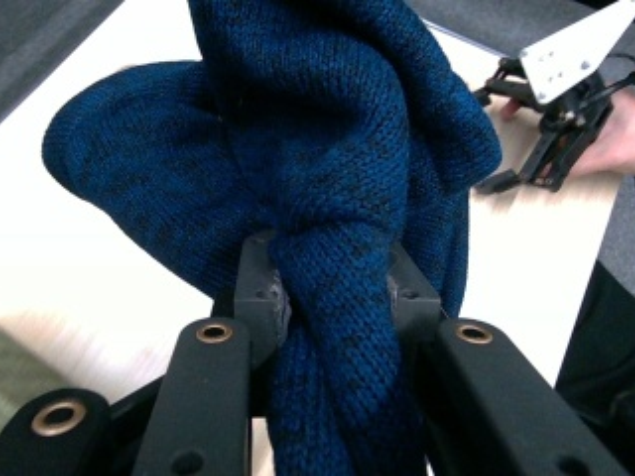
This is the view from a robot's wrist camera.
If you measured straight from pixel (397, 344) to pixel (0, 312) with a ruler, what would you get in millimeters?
~419 mm
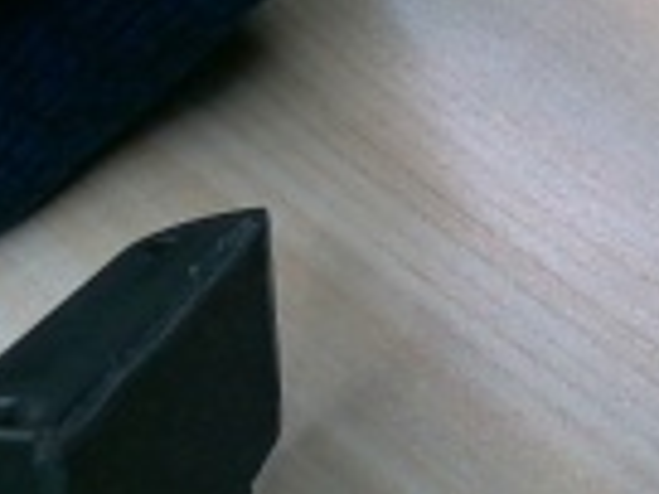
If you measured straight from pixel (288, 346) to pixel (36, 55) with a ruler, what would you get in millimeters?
~44 mm
